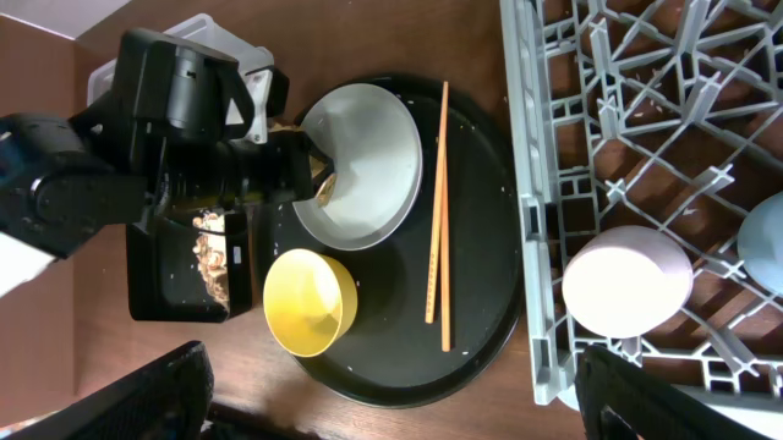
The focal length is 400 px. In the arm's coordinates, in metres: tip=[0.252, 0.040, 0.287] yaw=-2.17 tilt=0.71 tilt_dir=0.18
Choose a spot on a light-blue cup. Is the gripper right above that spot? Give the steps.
Light-blue cup: pixel (760, 238)
Where the gripper would land: (544, 284)
Offset right in the picture ≈ 0.118 m
Offset up in the picture ≈ 0.032 m
Picture right, in the arm's axes = (cos(yaw), sin(yaw)) = (cos(-2.17), sin(-2.17)) = (-0.564, -0.826)
Picture up, in the arm's axes = (-sin(yaw), cos(yaw)) = (0.826, -0.564)
Move = offset right × picture right + offset up × picture up = 0.118 × (-0.564, -0.826) + 0.032 × (0.826, -0.564) = (-0.040, -0.116) m
Target = tip + move = (0.252, 0.040) + (-0.040, -0.116) = (0.212, -0.076) m
Length of the move = √((-0.040)² + (-0.116)²) = 0.123 m
Lined up (within 0.02 m)? 0.123 ≥ 0.02, so no
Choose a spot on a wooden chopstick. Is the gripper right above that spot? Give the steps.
Wooden chopstick: pixel (444, 105)
Where the gripper would land: (544, 284)
Offset right in the picture ≈ -0.101 m
Offset up in the picture ≈ 0.160 m
Picture right, in the arm's axes = (cos(yaw), sin(yaw)) = (cos(-2.17), sin(-2.17)) = (-0.564, -0.826)
Picture up, in the arm's axes = (-sin(yaw), cos(yaw)) = (0.826, -0.564)
Move = offset right × picture right + offset up × picture up = -0.101 × (-0.564, -0.826) + 0.160 × (0.826, -0.564) = (0.189, -0.007) m
Target = tip + move = (0.252, 0.040) + (0.189, -0.007) = (0.441, 0.033) m
Length of the move = √(0.189² + (-0.007)²) = 0.189 m
Lined up (within 0.02 m)? 0.189 ≥ 0.02, so no
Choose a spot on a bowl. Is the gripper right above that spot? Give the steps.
Bowl: pixel (308, 285)
Where the gripper would land: (544, 284)
Offset right in the picture ≈ -0.289 m
Offset up in the picture ≈ -0.028 m
Picture right, in the arm's axes = (cos(yaw), sin(yaw)) = (cos(-2.17), sin(-2.17)) = (-0.564, -0.826)
Picture up, in the arm's axes = (-sin(yaw), cos(yaw)) = (0.826, -0.564)
Move = offset right × picture right + offset up × picture up = -0.289 × (-0.564, -0.826) + (-0.028) × (0.826, -0.564) = (0.140, 0.255) m
Target = tip + move = (0.252, 0.040) + (0.140, 0.255) = (0.392, 0.295) m
Length of the move = √(0.140² + 0.255²) = 0.291 m
Lined up (within 0.02 m)? 0.291 ≥ 0.02, so no
